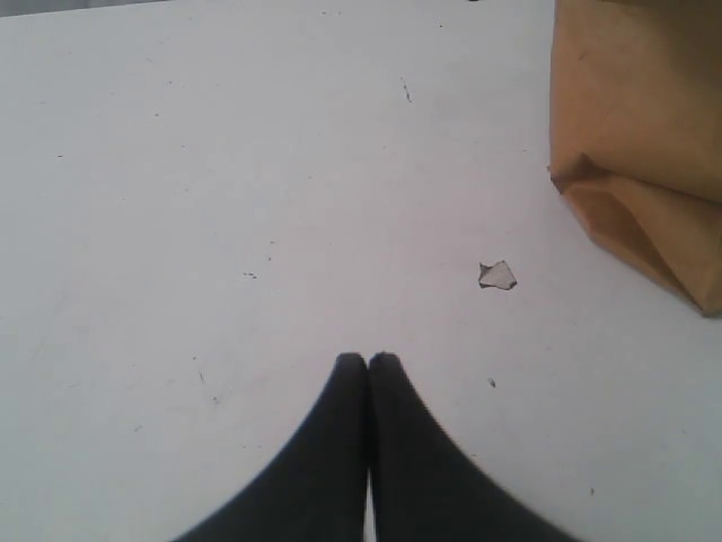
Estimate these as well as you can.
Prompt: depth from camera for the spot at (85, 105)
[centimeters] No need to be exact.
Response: 46 centimeters

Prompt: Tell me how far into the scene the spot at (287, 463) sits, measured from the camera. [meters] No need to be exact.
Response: 0.08 meters

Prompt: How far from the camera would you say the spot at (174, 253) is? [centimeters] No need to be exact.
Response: 32 centimeters

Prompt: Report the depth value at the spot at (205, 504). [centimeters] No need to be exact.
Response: 22 centimeters

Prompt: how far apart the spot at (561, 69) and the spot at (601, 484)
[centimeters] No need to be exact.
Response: 21 centimeters

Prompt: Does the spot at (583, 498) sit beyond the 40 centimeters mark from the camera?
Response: No

